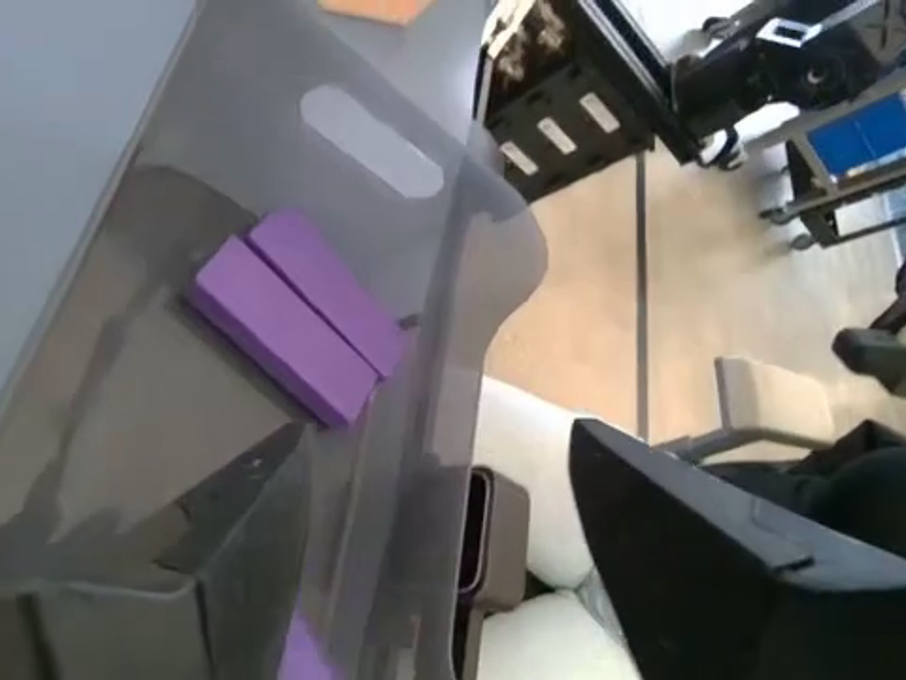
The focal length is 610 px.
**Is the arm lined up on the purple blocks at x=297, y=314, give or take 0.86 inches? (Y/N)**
N

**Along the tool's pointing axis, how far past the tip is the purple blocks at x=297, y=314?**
Approx. 113 millimeters.

